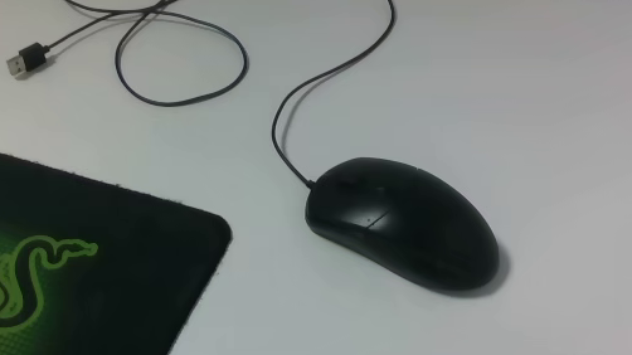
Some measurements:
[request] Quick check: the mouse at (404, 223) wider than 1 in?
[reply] Yes
